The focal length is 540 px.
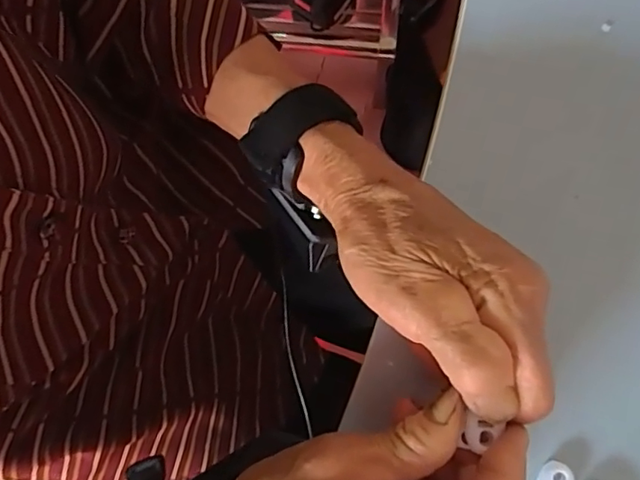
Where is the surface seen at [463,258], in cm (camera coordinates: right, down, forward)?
(5.1, 0.6, 19.2)

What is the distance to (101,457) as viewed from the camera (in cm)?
37.8

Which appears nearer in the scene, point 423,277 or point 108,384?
point 423,277

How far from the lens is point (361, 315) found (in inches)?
17.86

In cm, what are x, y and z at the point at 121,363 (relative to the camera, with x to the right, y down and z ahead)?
(-13.5, 8.4, 37.2)

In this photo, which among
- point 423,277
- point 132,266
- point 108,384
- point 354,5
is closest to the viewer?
point 423,277

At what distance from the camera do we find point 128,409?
373mm

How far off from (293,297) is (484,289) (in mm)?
266

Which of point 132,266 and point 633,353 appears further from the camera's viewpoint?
point 132,266

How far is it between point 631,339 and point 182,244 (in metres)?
0.259

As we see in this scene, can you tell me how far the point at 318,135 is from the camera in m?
0.232

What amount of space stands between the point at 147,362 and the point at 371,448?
22.8cm

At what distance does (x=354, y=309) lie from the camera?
0.451m

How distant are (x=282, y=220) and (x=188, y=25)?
18.2 cm

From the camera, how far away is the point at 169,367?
0.404m

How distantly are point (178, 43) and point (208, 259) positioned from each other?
170mm

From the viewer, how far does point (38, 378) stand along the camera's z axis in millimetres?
302

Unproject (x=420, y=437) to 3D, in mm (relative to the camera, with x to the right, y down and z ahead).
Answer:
(36, 70, 192)

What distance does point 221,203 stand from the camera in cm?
39.0

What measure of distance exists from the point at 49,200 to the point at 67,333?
98 millimetres

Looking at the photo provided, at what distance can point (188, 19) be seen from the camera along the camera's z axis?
26.8 cm

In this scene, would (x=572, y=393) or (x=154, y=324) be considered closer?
(x=572, y=393)

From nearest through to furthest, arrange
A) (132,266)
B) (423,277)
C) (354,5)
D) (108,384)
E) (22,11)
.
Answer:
(423,277), (22,11), (132,266), (108,384), (354,5)
